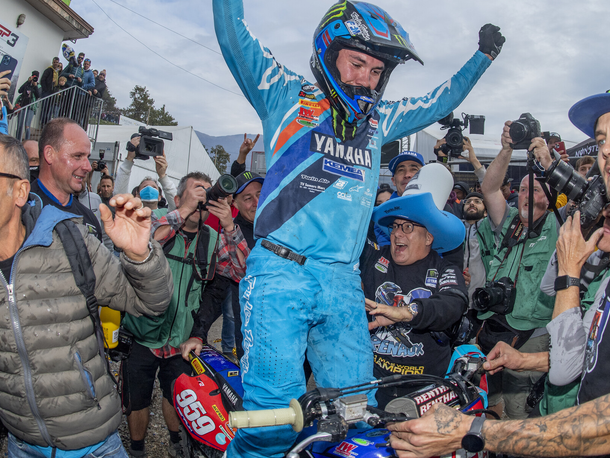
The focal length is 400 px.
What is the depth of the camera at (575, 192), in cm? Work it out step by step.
Opposite edges: (553, 155), (601, 226)
Physical span ≈ 25.3 cm
Span in the image = sqrt((601 - 553)^2 + (226 - 155)^2) = 86 px
Distance from the camera = focal length * physical span / span in the image = 400 * 25.3 / 86 = 117.7 cm
